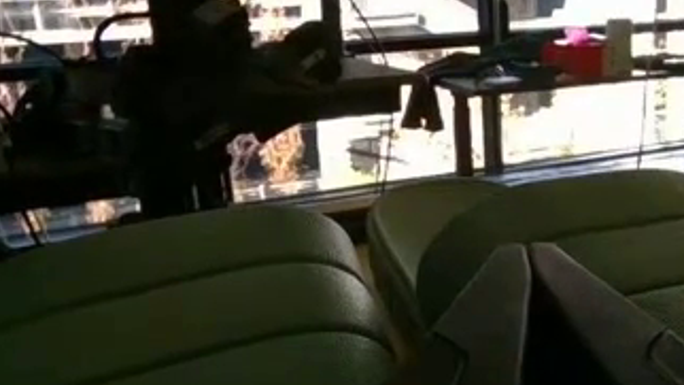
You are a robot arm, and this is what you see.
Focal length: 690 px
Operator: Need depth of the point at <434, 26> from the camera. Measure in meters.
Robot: 3.863 m
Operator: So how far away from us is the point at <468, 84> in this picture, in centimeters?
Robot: 258.7 cm
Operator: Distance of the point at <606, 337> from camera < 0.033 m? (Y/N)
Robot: N
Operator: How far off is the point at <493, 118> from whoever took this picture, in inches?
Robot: 140.7 in
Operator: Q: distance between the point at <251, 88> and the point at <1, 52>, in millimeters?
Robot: 3280 mm
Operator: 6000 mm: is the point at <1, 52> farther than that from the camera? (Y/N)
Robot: N
